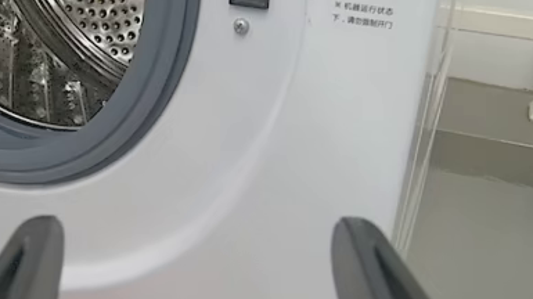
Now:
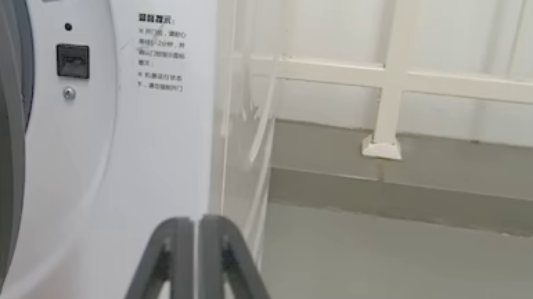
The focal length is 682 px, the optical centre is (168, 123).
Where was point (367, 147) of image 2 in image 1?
out of view
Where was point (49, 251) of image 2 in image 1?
[200, 210]
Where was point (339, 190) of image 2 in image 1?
[496, 156]
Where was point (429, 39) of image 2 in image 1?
out of view
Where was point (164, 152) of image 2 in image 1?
[357, 107]
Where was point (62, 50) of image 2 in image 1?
out of view
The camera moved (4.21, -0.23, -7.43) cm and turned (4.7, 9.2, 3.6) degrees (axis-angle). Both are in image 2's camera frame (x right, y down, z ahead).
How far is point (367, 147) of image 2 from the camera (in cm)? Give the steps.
In image 1: out of view, so can't triangulate
Estimated depth ≈ 122.8 cm
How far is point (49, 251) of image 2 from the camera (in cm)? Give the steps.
In image 1: (200, 210)
Lens distortion: small
Without the rotation = (200, 210) rotated by (-4.7, -9.2, -3.6) degrees = (97, 269)
Parallax in x = 97 - 49 = 48 px
Pixels from centre = 97 - 168 = -71 px
Depth = (focal length * move right - pixels from centre * move ahead) / parallax = (682 * 4.21 - (-71) * (-7.43)) / 48 = (2871.22 - 527.53) / 48 = 2343.69 / 48 = 48.8 cm
